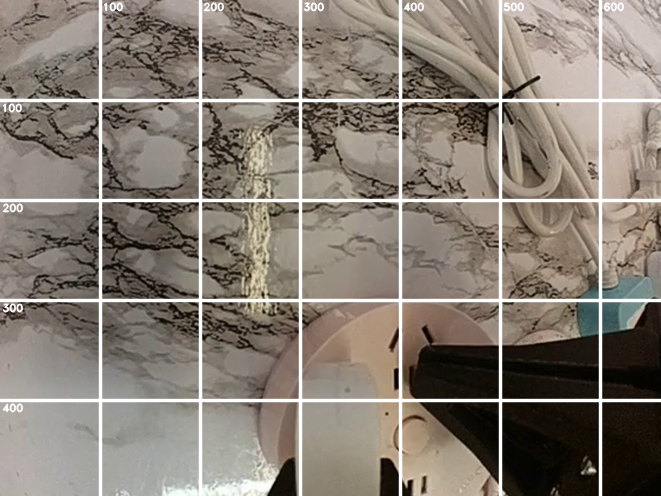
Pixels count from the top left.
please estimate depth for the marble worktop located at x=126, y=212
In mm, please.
135 mm.
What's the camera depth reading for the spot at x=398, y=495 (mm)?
70 mm.
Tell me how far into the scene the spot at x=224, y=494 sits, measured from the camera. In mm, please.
139 mm.
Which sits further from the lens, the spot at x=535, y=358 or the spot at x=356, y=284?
The spot at x=356, y=284.
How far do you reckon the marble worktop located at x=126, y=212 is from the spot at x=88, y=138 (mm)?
34 mm.
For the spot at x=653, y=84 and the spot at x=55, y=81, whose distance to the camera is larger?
The spot at x=653, y=84.
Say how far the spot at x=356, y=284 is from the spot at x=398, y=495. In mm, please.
99 mm.
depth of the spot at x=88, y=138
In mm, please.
131 mm.
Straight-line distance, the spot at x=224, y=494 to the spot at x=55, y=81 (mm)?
182 mm.
